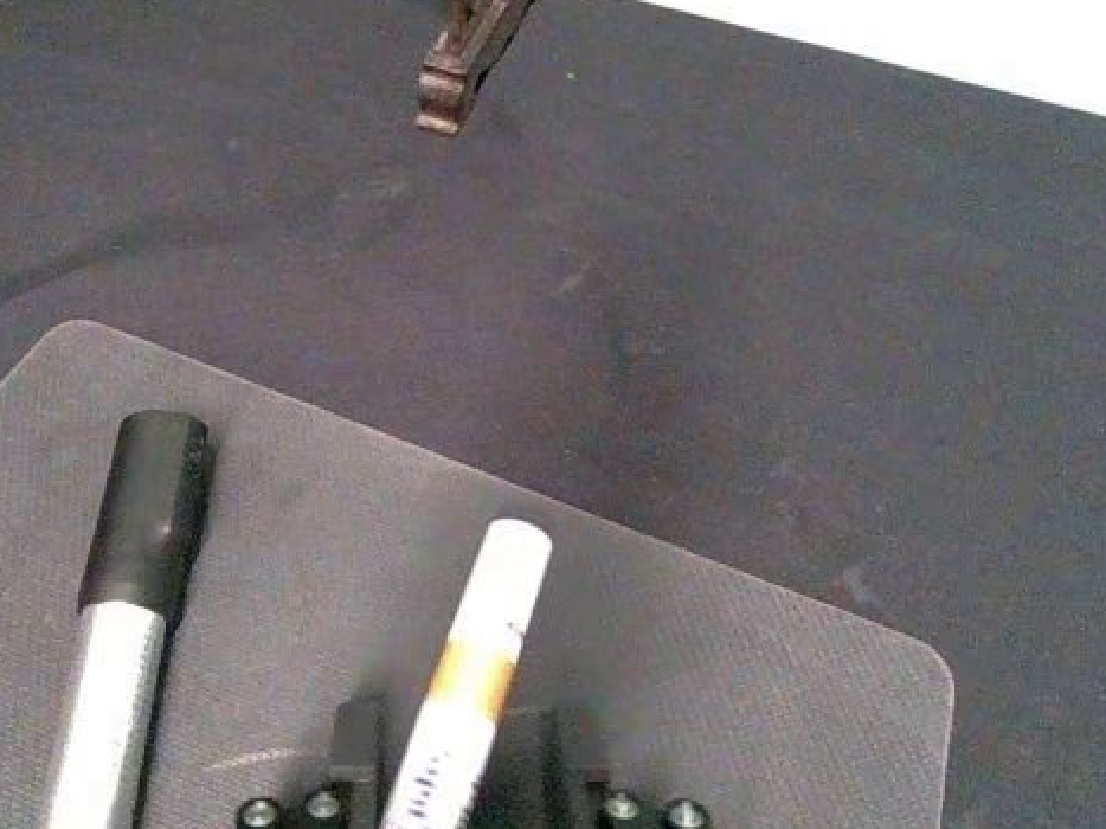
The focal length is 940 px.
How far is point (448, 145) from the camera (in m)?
0.29
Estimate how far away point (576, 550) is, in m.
0.21
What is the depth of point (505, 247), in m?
0.27
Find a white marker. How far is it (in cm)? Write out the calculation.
Location: (432, 801)
Opposite edges: (416, 724), (488, 748)
Size in pixels = √((488 - 416)² + (748 - 724)²) = 76 px
Physical size ≈ 1.2 cm
Distance = focal length × physical size / size in pixels = 940 × 1.2 / 76 = 14.8 cm
